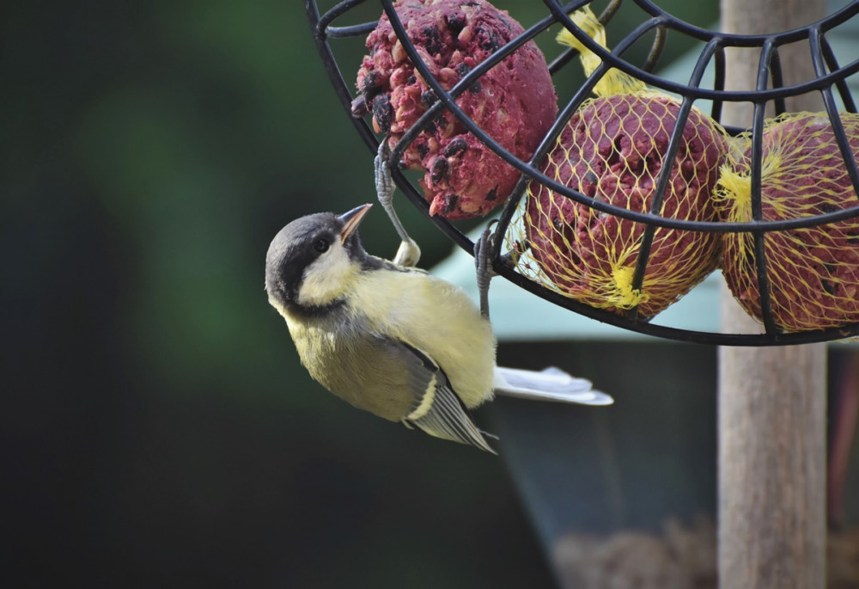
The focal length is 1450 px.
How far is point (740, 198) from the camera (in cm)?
40.5
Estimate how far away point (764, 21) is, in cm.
51.3
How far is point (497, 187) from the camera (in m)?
0.43
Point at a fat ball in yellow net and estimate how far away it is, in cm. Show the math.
Pixel: (630, 182)
Endpoints: (593, 15), (614, 311)
Size in the image = sqrt((614 - 593)**2 + (311 - 15)**2) = 297 px
Real size ~ 8.5 cm
Depth = focal length * real size / size in the image = 1450 * 8.5 / 297 = 41.5 cm
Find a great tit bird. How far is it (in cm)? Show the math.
Pixel: (394, 334)
Endpoints: (268, 254), (608, 403)
Size in the image = sqrt((608 - 268)**2 + (403 - 254)**2) = 371 px
Real size ~ 13.5 cm
Depth = focal length * real size / size in the image = 1450 * 13.5 / 371 = 52.8 cm
